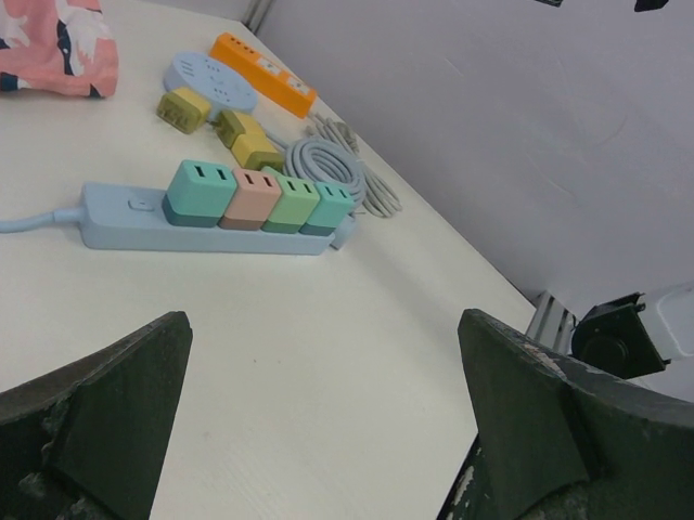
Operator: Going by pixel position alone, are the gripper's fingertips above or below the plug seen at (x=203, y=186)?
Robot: below
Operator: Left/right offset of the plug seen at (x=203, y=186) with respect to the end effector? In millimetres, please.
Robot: left by 87 mm
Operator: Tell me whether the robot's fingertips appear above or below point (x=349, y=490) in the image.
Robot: above
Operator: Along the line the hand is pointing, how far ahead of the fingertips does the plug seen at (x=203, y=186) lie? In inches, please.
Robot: 7 in
